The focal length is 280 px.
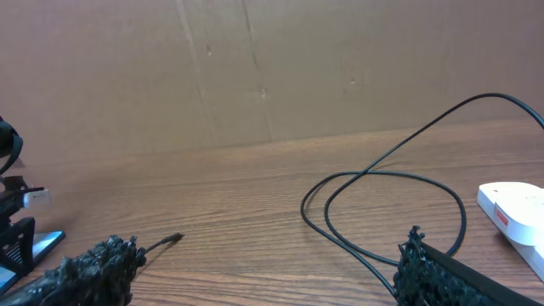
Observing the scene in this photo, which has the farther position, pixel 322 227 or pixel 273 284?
pixel 322 227

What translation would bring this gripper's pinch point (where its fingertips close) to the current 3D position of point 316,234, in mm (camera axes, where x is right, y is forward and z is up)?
(61, 262, -72)

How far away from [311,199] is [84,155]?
2.357 ft

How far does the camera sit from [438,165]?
0.44 m

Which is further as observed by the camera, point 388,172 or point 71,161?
point 71,161

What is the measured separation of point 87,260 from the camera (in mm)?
73

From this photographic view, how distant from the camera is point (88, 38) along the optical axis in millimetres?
640

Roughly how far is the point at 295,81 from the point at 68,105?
61.6 centimetres

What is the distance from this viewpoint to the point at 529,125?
0.49 m

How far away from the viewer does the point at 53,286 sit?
61 millimetres

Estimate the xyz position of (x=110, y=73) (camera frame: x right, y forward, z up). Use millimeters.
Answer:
(-389, 668, 191)

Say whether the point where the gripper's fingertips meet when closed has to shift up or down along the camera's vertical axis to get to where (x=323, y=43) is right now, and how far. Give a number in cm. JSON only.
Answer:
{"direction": "up", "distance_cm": 24.8}

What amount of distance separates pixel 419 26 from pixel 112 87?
27.29 inches

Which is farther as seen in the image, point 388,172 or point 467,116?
point 467,116

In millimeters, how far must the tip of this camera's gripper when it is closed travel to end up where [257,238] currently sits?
290

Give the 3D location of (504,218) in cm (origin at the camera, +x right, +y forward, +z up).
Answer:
(23.6, 27.5, -6.7)

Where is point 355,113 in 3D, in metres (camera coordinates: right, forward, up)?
(0.184, 0.590, 0.082)

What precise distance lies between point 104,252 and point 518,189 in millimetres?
412

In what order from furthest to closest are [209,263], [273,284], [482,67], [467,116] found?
[467,116] > [482,67] > [209,263] > [273,284]

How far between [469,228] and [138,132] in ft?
2.37

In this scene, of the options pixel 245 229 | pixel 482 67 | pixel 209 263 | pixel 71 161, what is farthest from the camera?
pixel 71 161

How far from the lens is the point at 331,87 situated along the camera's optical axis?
57.7 cm

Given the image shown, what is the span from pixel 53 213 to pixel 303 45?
606 mm

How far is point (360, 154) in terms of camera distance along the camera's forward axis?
520mm

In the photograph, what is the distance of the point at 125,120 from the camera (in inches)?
28.29

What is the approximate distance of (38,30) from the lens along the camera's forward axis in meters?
0.66

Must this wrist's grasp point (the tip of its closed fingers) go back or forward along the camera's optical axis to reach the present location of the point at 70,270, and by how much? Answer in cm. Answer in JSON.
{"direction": "back", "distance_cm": 2.7}
